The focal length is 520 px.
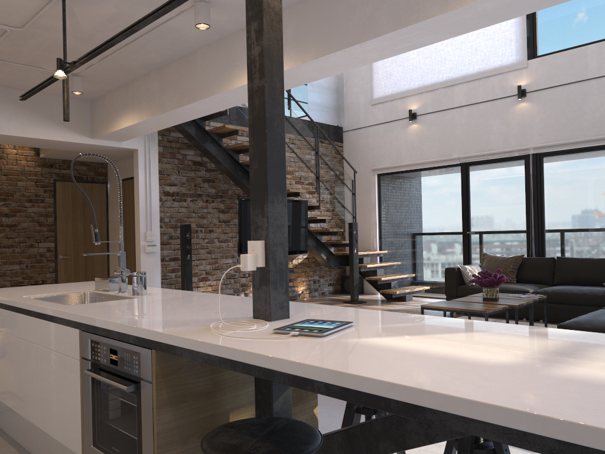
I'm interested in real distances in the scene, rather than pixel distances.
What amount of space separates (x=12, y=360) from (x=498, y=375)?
9.02ft

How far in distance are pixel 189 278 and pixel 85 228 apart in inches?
90.3

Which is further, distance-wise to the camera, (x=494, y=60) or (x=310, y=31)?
(x=494, y=60)

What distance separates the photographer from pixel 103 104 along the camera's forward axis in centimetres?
594

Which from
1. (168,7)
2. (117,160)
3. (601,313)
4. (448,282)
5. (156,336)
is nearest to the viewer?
(156,336)

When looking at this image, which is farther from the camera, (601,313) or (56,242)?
(56,242)

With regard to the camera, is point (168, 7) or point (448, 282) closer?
point (168, 7)

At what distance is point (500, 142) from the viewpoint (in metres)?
7.31

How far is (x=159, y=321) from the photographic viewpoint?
1.96 meters

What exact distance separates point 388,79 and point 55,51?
5511 mm

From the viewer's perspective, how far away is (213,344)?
1.53 meters

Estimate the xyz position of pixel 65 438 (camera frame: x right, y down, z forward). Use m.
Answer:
(-1.08, 0.92, 2.38)

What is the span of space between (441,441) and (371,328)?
0.41 m

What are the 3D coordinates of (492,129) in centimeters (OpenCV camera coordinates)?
(268, -148, 739)

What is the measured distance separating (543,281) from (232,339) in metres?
5.76

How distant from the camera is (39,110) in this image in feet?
18.9

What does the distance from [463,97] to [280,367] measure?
23.7 ft

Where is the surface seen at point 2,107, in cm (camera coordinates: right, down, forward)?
(-315, -133, 550)

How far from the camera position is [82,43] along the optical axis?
436 cm

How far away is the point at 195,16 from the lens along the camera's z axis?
3.60 m

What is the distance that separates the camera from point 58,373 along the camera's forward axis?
2.43m

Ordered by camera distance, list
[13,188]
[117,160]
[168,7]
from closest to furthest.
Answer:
[168,7]
[13,188]
[117,160]

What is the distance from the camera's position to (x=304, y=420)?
2295 mm
